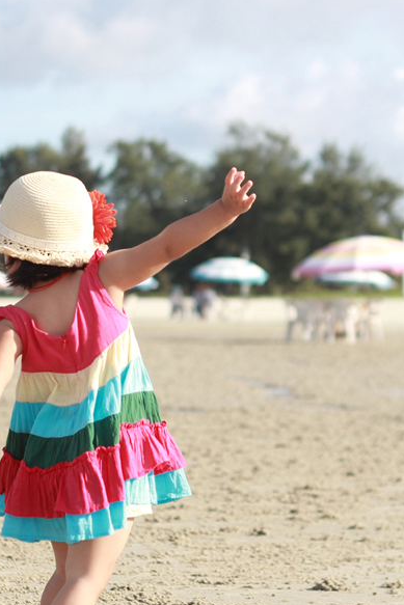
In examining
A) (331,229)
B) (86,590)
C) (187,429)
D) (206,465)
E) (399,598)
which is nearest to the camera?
(86,590)

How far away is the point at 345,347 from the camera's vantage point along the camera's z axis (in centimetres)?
2304

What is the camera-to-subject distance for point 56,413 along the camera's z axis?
10.6ft

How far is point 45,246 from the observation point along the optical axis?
3.26 m

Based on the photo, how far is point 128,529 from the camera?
128 inches

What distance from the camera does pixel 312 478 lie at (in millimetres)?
7451

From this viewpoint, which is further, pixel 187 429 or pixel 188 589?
pixel 187 429

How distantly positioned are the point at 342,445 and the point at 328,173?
64777 mm

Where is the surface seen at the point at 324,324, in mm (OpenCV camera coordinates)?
(2928, 514, 25290)

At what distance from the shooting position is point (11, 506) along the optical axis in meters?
3.22

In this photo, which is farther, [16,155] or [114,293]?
[16,155]

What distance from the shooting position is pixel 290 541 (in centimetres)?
556

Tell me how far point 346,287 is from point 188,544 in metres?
60.1

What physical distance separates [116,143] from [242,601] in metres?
73.7

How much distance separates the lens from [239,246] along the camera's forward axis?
222ft

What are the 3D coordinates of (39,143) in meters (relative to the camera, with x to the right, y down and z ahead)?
(-12.28, -12.02, 79.13)

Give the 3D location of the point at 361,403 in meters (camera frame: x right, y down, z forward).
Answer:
(1.85, 1.16, 12.34)

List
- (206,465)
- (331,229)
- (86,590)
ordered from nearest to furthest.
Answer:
(86,590), (206,465), (331,229)

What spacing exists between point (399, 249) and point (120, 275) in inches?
825

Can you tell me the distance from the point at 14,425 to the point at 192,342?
68.1 ft

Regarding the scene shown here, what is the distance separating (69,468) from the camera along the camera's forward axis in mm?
3161

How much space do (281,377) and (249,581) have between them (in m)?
11.1

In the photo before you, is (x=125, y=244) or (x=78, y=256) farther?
(x=125, y=244)
